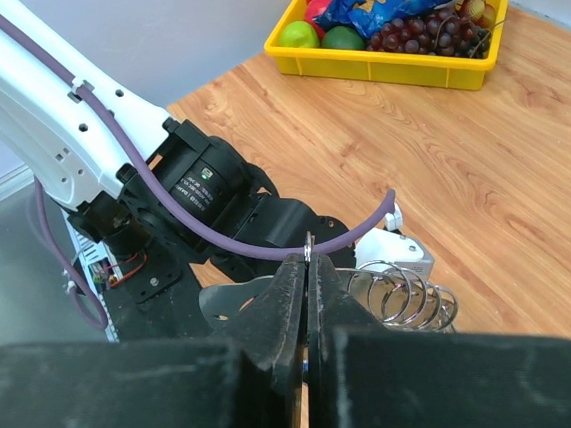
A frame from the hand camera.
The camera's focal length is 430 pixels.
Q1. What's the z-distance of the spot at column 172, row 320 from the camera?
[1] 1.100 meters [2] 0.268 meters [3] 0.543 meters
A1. 3

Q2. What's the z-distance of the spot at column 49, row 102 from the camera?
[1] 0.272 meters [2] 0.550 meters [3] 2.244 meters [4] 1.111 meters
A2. 1

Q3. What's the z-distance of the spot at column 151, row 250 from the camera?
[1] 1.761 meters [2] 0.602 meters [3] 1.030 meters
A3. 2

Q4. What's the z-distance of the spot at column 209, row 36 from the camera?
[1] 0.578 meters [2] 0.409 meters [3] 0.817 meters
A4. 3

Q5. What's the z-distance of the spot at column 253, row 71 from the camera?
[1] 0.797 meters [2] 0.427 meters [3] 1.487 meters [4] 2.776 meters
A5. 1

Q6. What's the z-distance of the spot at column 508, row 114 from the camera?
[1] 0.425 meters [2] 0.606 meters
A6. 2

